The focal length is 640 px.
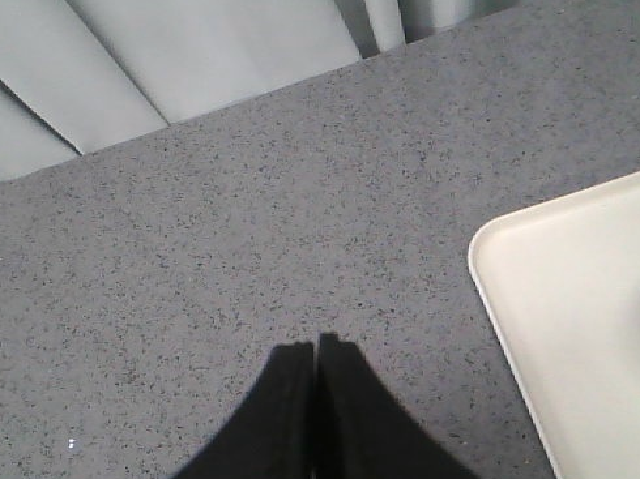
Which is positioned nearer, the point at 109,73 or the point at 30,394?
the point at 30,394

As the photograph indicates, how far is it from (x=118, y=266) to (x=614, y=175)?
0.395m

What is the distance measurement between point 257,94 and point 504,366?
1.084 feet

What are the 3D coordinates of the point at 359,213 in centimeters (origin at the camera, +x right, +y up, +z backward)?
(3.2, 2.1, -50.7)

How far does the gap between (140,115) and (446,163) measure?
0.278m

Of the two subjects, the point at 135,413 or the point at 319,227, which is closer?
the point at 135,413

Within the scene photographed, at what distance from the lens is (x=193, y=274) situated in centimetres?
51.5

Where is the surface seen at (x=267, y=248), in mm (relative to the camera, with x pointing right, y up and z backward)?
(-42, -7, -512)

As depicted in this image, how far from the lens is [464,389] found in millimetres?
421

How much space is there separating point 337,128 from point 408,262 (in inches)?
5.77

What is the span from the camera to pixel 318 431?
108 mm

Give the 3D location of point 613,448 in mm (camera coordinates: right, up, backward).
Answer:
(173, -123, -383)

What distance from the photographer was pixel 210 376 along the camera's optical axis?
0.468 metres

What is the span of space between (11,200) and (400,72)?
14.91 inches

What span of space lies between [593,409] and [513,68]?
286 millimetres

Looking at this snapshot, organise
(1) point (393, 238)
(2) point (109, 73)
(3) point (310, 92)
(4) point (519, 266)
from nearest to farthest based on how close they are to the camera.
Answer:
1. (4) point (519, 266)
2. (1) point (393, 238)
3. (2) point (109, 73)
4. (3) point (310, 92)

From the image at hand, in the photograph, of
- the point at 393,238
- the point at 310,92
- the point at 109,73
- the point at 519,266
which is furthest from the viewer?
the point at 310,92

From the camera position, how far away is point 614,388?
399 mm

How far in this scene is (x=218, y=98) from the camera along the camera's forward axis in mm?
593

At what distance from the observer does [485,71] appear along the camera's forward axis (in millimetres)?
546

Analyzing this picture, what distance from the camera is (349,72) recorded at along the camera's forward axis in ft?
1.910

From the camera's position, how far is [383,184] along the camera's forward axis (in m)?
0.515

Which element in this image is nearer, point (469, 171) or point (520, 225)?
point (520, 225)
